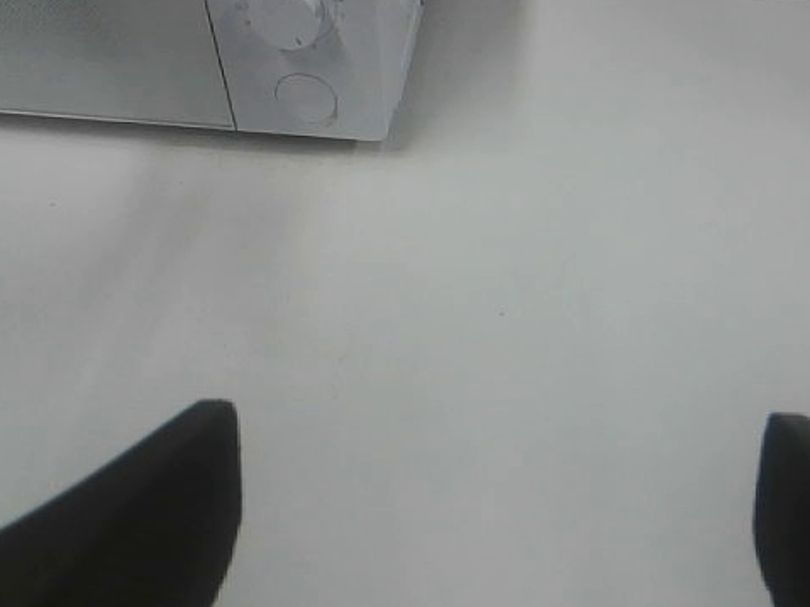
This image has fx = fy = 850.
Where's the knob located at column 287, row 11 relative to the claw, left or right? Return JSON.

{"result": "left"}

How far away from the viewer does the button located at column 304, row 95 sit in millimeters? Return JSON.

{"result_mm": 496}

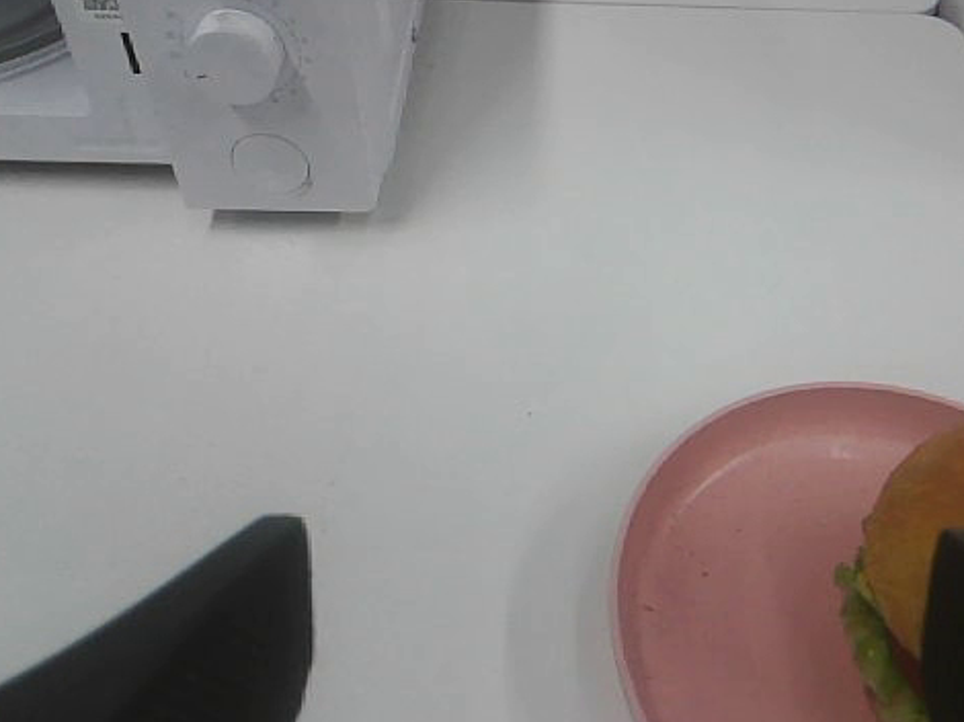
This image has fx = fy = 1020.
Where's the round pink plate located at column 733, row 614 relative to the claw, left or right? Return JSON.

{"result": "right"}

How far away from the viewer does the round pink plate located at column 733, row 614 sit in millimeters? Return JSON.

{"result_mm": 365}

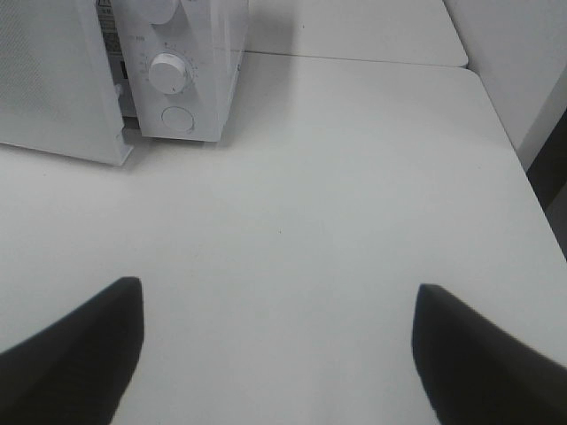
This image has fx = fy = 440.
Where's the microwave located at column 190, row 54 relative to the claw, left or right? Return JSON.

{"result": "left"}

How far away from the viewer does the microwave located at column 190, row 54 sit in millimeters? Return JSON.

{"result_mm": 440}

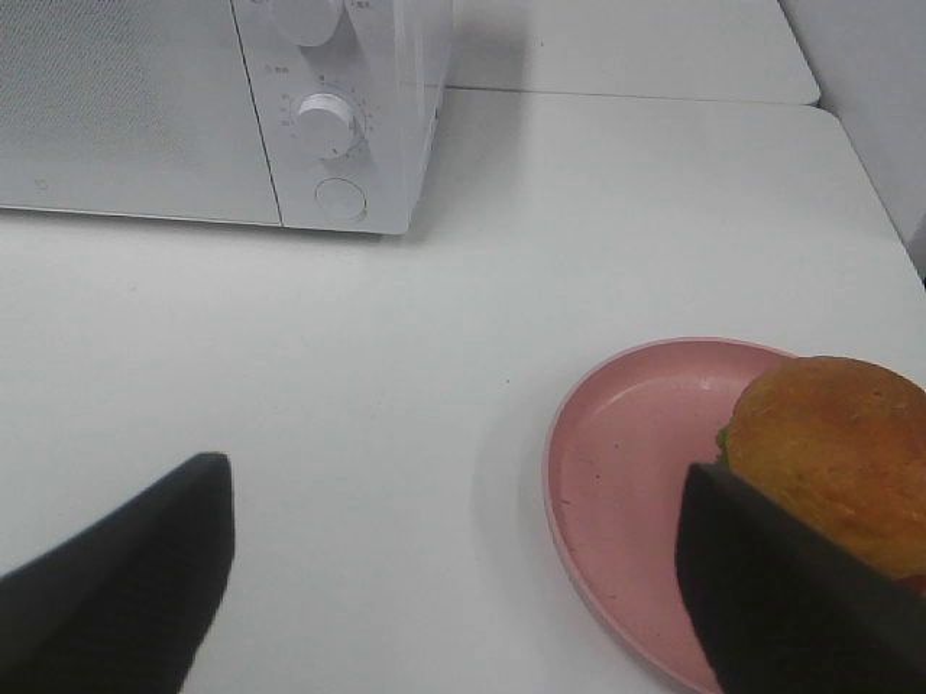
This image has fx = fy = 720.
Where's the burger located at column 847, row 450 relative to the claw, left or right? Return JSON.

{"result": "right"}

How far away from the viewer does the round pink plate located at column 637, row 463 sit in millimeters? Return JSON.

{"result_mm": 401}

